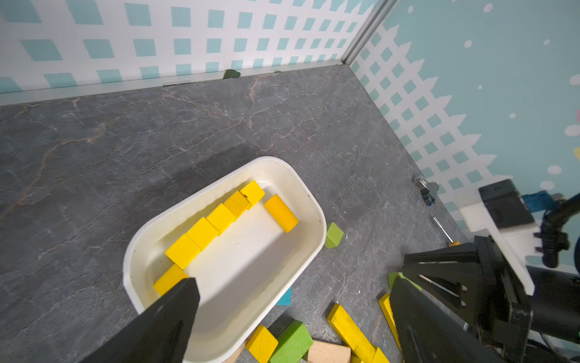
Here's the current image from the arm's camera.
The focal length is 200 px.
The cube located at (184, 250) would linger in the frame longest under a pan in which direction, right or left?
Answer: left
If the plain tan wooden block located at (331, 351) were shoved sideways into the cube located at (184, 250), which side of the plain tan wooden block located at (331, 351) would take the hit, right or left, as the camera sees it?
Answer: left
